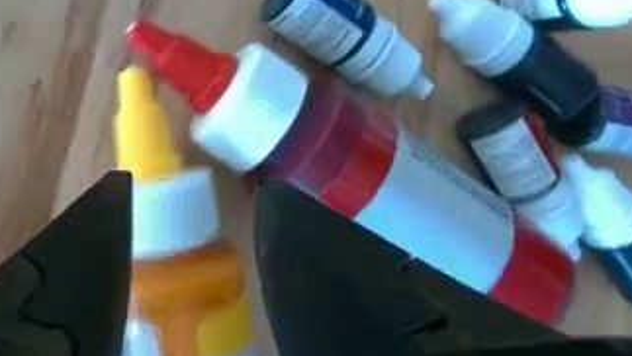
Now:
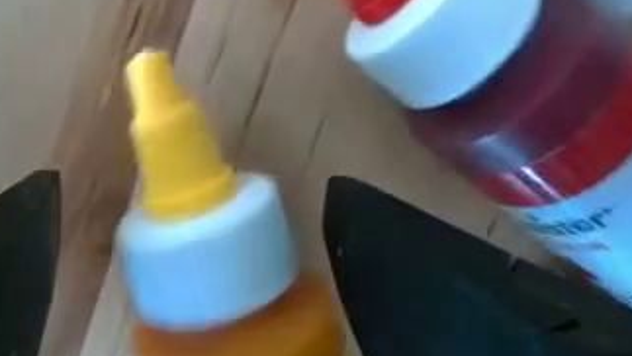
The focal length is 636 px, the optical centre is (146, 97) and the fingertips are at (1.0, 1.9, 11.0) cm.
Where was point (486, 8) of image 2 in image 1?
[272, 97]
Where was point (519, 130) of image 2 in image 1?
[303, 174]
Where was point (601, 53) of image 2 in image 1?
[347, 122]
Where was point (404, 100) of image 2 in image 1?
[229, 165]
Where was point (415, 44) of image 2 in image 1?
[230, 124]
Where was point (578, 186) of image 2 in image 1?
[348, 210]
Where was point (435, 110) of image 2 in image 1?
[250, 169]
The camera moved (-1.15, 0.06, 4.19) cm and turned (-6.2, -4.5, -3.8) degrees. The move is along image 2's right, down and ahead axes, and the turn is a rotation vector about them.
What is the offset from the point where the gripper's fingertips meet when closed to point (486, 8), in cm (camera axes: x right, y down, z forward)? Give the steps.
In image 1: (272, 97)
Lens distortion: small
Without the rotation = (272, 97) rotated by (6.2, 4.5, 3.8) degrees = (328, 38)
Shift in x = 328 - 486 = -158 px
Pixels from centre = 328 - 146 = 182 px
Depth = (focal length * move right - pixels from centre * move ahead) / shift = (636 * (-1.15) - 182 * 4.19) / (-158) = (-731.4 - 762.58) / (-158) = -1493.98 / (-158) = 9.5 cm
Right of the camera = (x - centre x) * depth / focal length = (486 - 146) * 9.5 / 636 = 5.1 cm
Down from the camera = (y - centre y) * depth / focal length = (8 - 97) * 9.5 / 636 = -1.3 cm
From the fingertips = (right, down, depth) - fingertips = (5.1, -1.3, 9.5) - (1.0, 1.9, 11.0) = (4.1, -3.2, -1.5) cm
Would the fingertips close on that exact spot? no
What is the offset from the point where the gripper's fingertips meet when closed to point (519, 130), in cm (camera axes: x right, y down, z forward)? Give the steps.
In image 1: (303, 174)
Lens distortion: small
Without the rotation = (303, 174) rotated by (6.2, 4.5, 3.8) degrees = (352, 118)
Shift in x = 352 - 519 = -167 px
Pixels from centre = 352 - 146 = 206 px
Depth = (focal length * move right - pixels from centre * move ahead) / shift = (636 * (-1.15) - 206 * 4.19) / (-167) = (-731.4 - 863.14) / (-167) = -1594.54 / (-167) = 9.5 cm
Right of the camera = (x - centre x) * depth / focal length = (519 - 146) * 9.5 / 636 = 5.6 cm
Down from the camera = (y - centre y) * depth / focal length = (130 - 97) * 9.5 / 636 = 0.5 cm
From the fingertips = (right, down, depth) - fingertips = (5.6, 0.5, 9.5) - (1.0, 1.9, 11.0) = (4.6, -1.4, -1.5) cm
Would the fingertips close on that exact spot? maybe
